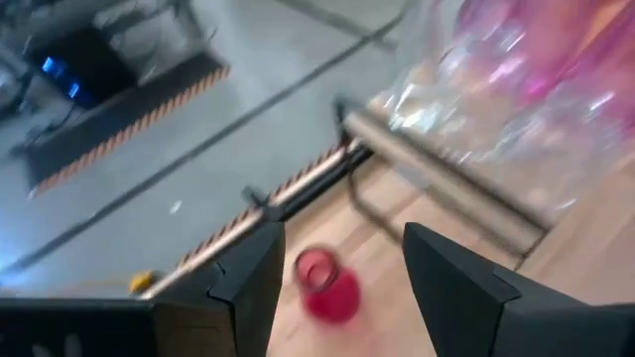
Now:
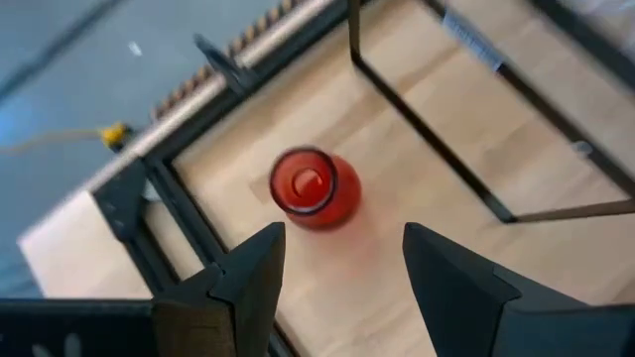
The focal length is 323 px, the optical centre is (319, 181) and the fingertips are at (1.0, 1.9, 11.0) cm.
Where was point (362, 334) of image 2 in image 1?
out of view
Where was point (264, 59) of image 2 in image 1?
[294, 197]
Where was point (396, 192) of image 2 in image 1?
[389, 295]
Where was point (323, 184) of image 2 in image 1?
[329, 272]
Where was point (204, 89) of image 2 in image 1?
[241, 225]
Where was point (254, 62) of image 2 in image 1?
[286, 199]
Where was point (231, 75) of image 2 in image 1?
[267, 209]
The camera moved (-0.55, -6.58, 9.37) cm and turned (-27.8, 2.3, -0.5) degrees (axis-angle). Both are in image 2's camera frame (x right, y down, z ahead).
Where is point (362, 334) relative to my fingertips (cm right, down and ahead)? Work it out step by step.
Match in image 1: out of view, so can't triangulate
Depth by eye ≈ 27.2 cm
Right of the camera = (x − centre x) × depth ÷ focal length = (362 − 319) × 27.2 ÷ 323 = 3.6 cm
Down from the camera = (y − centre y) × depth ÷ focal length = (334 − 181) × 27.2 ÷ 323 = 12.9 cm
From the fingertips = (right, down, depth) − fingertips = (3.6, 12.9, 27.2) − (1.0, 1.9, 11.0) = (2.6, 11.0, 16.2) cm
Between the fingers? no
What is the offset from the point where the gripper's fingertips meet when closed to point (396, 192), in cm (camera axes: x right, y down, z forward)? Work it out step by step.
Match in image 1: (389, 295)
Lens distortion: small
Corrected for the turn = (389, 295) rotated by (27.8, -2.3, 0.5) degrees = (372, 134)
Shift in y = 134 − 192 = -58 px
Pixels from centre = 134 − 181 = -47 px
Depth = (focal length × move down − pixels from centre × move ahead) ÷ shift = (323 × (-6.58) − (-47) × 9.37) ÷ (-58) = (-2125.34 − (-440.39)) ÷ (-58) = -1684.95 ÷ (-58) = 29.1 cm
Right of the camera = (x − centre x) × depth ÷ focal length = (396 − 319) × 29.1 ÷ 323 = 6.9 cm
Down from the camera = (y − centre y) × depth ÷ focal length = (192 − 181) × 29.1 ÷ 323 = 1.0 cm
From the fingertips = (right, down, depth) − fingertips = (6.9, 1.0, 29.1) − (1.0, 1.9, 11.0) = (5.9, -0.9, 18.1) cm
Between the fingers? no
